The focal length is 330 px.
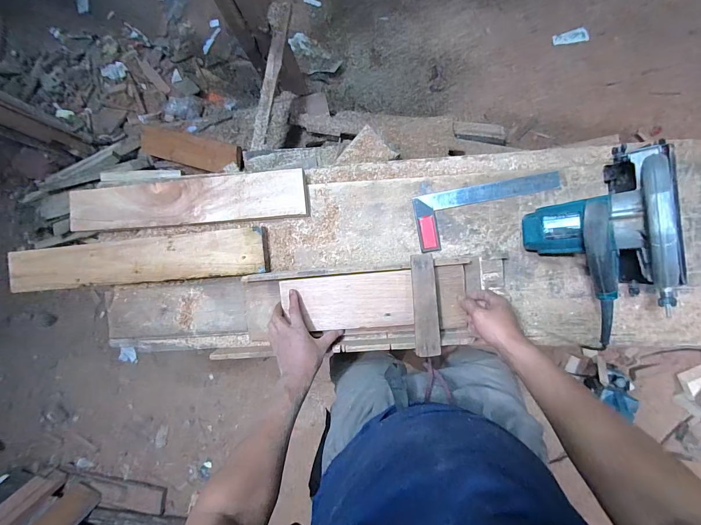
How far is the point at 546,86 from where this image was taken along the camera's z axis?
1.526 metres

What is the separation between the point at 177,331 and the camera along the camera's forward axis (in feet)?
2.388

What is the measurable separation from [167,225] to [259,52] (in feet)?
2.111

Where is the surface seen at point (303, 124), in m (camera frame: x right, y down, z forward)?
(-0.167, -0.493, 1.178)

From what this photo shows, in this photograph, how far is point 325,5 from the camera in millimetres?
1629

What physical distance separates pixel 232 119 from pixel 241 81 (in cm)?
58.6

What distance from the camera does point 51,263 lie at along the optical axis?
0.930 metres

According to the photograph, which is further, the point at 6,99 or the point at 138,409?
the point at 138,409

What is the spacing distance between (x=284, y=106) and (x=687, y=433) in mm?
1916

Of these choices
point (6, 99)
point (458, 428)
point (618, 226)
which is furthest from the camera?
point (6, 99)

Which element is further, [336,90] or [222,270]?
[336,90]

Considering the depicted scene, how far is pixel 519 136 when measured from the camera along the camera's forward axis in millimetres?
1545

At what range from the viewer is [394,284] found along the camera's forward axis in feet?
2.061

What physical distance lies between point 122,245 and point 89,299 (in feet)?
3.300

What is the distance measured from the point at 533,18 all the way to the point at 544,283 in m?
1.446

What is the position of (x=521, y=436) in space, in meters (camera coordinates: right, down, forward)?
(0.265, 0.270, 0.509)

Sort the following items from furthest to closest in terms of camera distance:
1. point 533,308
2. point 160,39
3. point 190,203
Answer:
point 160,39 > point 190,203 > point 533,308

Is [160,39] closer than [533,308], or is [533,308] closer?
[533,308]

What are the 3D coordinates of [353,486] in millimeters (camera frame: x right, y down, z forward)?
(3, 240, 353)

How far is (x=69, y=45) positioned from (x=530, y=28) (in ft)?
7.635

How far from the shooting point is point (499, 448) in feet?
1.168

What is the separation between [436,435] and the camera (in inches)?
14.07

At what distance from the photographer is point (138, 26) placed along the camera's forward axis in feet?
5.589
